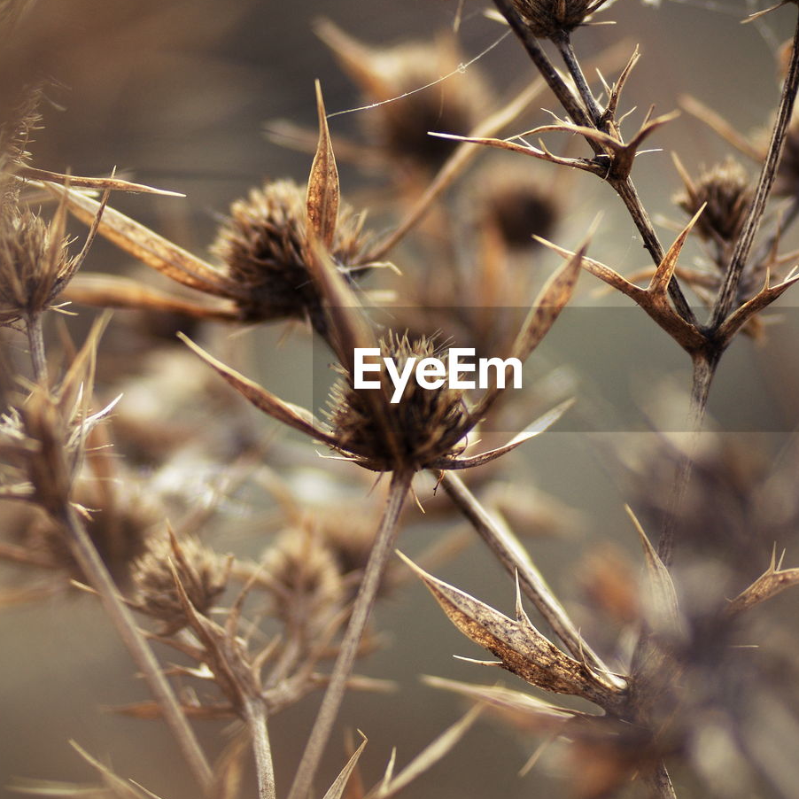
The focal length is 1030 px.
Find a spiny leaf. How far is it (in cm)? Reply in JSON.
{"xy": [514, 642], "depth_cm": 10.3}
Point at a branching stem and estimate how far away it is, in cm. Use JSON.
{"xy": [348, 651], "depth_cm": 9.7}
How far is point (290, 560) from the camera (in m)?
0.15
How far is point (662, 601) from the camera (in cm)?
10.2
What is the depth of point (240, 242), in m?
0.13
